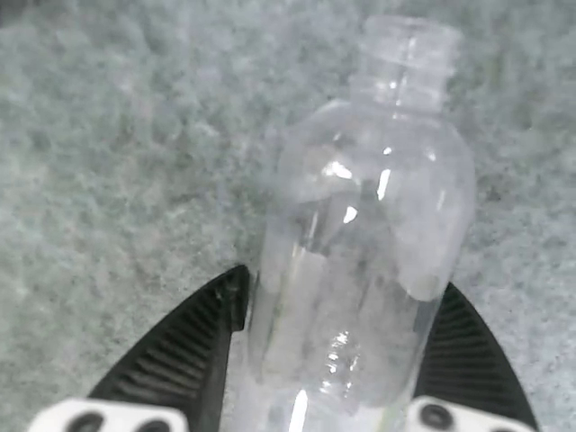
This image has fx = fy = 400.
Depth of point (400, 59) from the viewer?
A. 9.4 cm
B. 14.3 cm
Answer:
A
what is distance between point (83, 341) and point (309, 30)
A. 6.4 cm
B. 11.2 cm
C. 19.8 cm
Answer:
B
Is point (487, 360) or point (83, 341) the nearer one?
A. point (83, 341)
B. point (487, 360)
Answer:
B
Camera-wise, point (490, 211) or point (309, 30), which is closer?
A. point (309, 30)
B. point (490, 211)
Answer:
A
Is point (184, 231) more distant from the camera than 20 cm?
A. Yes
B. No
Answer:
B
